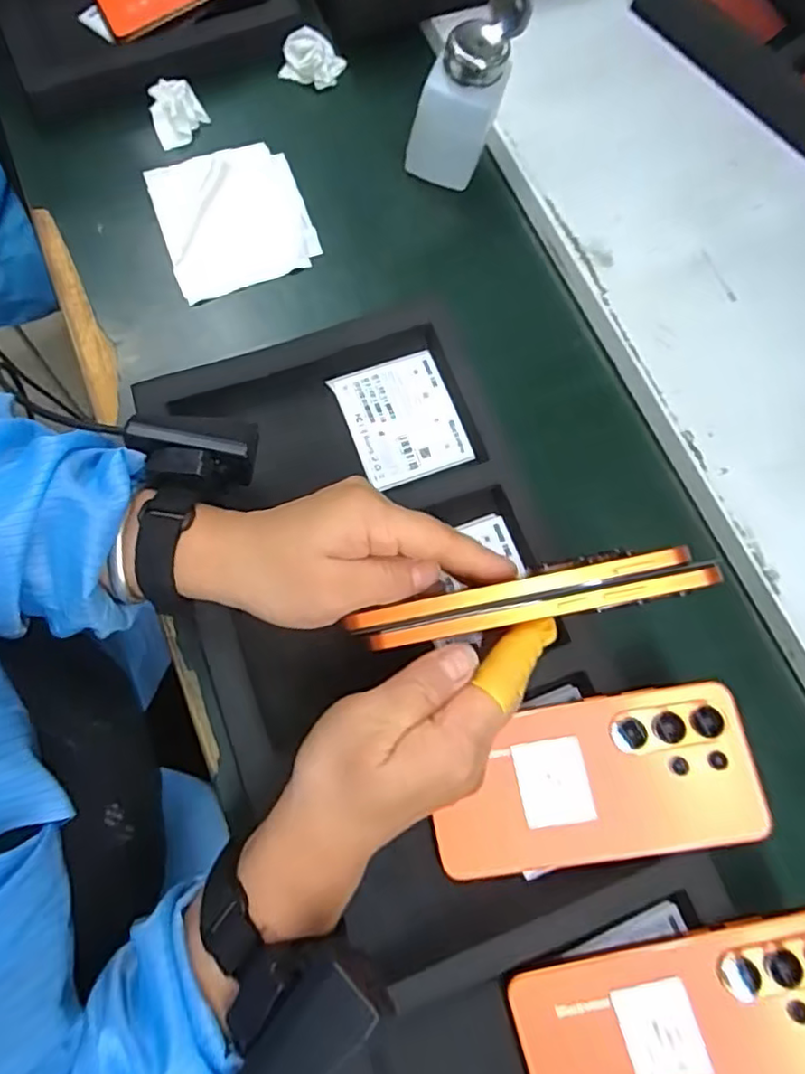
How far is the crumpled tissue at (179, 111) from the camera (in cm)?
48.2
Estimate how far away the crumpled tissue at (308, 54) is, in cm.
50.3
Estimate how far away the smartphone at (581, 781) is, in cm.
32.9
